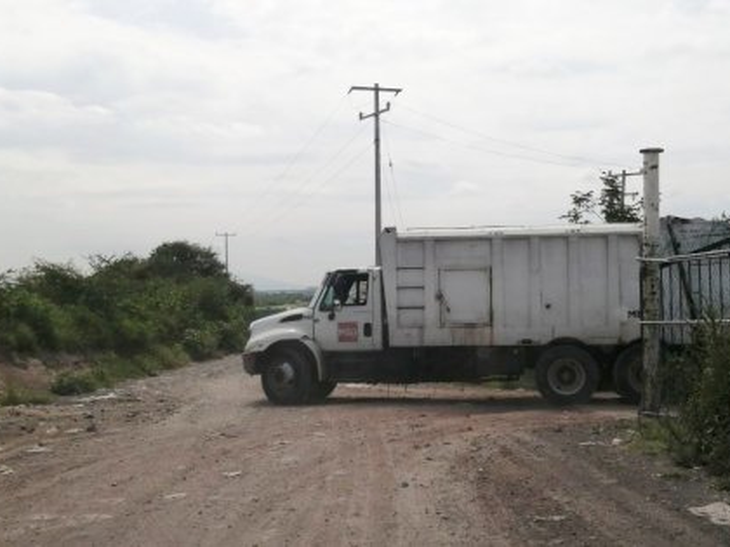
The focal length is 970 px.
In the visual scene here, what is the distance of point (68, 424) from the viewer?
610 inches

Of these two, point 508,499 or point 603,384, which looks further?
point 603,384

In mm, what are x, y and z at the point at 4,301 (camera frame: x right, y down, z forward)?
(-8165, 631, 22379)

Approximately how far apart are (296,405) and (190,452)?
6020 mm

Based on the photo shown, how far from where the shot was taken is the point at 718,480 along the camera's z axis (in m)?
8.24

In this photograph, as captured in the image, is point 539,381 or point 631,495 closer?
point 631,495

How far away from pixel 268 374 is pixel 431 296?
133 inches

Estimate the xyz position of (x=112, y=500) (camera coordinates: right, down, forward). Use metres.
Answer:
(-2.24, 2.02, 8.70)

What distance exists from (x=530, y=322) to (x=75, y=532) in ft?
35.3

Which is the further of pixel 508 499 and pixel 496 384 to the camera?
pixel 496 384

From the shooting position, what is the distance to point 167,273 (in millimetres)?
60595

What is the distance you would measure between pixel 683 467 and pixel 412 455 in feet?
10.4

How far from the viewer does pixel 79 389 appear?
2089 centimetres

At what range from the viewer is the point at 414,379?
17.6 metres

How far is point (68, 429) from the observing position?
1475 cm

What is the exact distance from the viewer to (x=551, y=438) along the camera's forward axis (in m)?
11.9

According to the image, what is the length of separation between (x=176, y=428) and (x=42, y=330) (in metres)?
9.78

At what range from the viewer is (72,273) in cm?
2901

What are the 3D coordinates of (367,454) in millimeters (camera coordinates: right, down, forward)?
(32, 2082, 11146)

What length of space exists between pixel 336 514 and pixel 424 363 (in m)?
9.74

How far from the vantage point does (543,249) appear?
55.4 feet

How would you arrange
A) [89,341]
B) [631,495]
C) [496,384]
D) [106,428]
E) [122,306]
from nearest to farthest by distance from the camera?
[631,495] < [106,428] < [496,384] < [89,341] < [122,306]

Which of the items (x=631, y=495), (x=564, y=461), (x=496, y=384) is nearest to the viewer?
(x=631, y=495)
